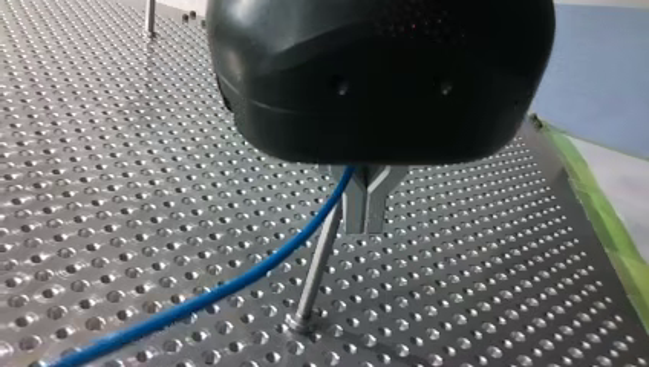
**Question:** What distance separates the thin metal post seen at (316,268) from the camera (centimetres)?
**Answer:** 24.4 cm

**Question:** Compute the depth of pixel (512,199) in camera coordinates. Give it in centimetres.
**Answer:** 47.5 cm

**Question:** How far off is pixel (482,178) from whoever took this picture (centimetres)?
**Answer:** 50.0 cm

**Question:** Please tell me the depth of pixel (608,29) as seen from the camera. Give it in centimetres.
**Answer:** 97.5 cm

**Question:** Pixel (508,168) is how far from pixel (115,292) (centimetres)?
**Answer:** 44.1 cm

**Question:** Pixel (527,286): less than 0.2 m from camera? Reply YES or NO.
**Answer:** NO

